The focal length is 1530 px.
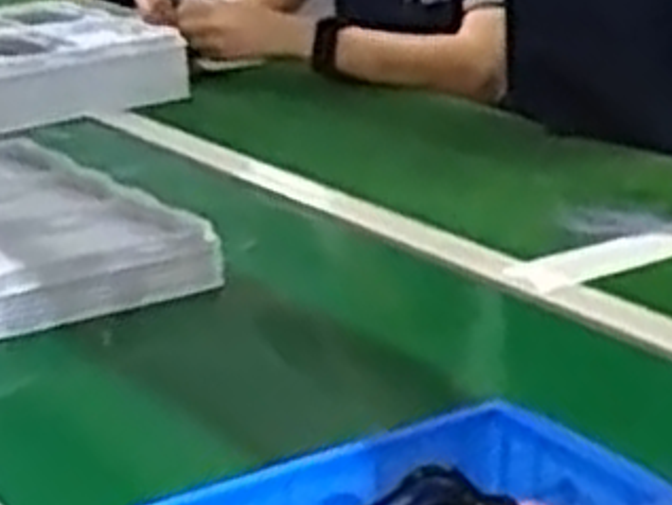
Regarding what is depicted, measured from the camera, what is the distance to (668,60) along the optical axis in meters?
1.485

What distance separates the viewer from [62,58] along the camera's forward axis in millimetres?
1564

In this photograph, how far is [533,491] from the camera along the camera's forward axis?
691 mm

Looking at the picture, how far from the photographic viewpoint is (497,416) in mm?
701

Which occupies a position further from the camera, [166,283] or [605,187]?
[605,187]

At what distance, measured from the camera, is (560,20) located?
5.011 feet

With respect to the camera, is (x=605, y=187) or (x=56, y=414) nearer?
(x=56, y=414)

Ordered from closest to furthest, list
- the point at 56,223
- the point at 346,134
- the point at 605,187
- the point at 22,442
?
the point at 22,442, the point at 56,223, the point at 605,187, the point at 346,134

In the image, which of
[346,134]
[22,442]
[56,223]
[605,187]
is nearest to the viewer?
[22,442]

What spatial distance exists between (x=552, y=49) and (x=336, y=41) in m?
0.246

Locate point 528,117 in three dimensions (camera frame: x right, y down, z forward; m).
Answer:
(0.196, -0.137, 1.557)

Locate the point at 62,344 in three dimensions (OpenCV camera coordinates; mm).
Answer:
(-182, 61, 1012)

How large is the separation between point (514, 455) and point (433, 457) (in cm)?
3.8

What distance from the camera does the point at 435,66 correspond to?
169.3 cm

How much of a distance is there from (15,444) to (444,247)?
33.3 centimetres

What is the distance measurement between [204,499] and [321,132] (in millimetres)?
1014

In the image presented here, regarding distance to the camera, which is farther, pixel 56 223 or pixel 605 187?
pixel 605 187

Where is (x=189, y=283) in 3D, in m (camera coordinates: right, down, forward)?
(-0.102, 0.021, 1.064)

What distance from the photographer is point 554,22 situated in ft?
5.027

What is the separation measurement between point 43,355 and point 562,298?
349 millimetres

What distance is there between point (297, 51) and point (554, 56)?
0.322m

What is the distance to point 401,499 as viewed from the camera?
670 millimetres

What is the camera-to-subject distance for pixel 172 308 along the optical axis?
106.2 centimetres
